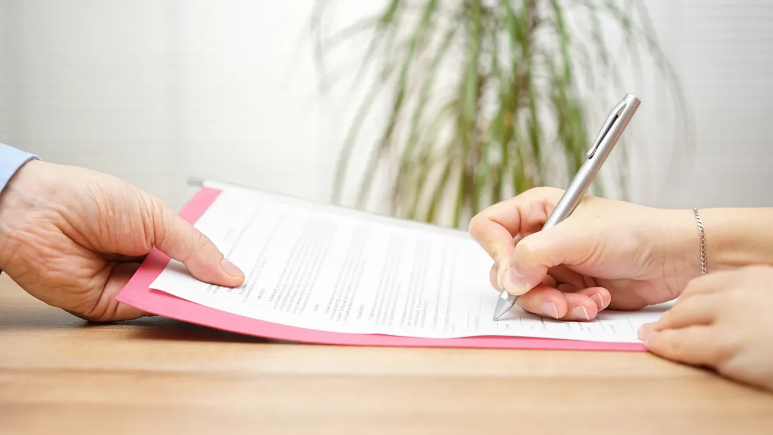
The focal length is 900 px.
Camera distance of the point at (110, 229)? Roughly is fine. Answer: 47 centimeters
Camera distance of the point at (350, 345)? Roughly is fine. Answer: 42 centimeters
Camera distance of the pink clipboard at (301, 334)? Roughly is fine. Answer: 43 centimeters
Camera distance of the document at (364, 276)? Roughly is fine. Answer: 50 centimeters
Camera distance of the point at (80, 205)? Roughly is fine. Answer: 46 centimeters
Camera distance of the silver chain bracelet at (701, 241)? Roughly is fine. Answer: 48 centimeters
